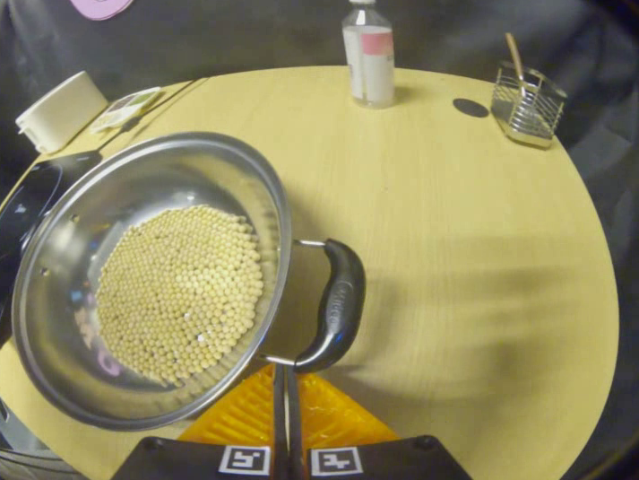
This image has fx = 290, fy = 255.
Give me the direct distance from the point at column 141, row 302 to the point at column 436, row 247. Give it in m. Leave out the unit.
0.269
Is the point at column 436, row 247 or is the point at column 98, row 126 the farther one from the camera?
point at column 98, row 126
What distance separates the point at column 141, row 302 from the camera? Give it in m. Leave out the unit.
0.217
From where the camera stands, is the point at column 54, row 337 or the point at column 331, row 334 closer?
point at column 331, row 334
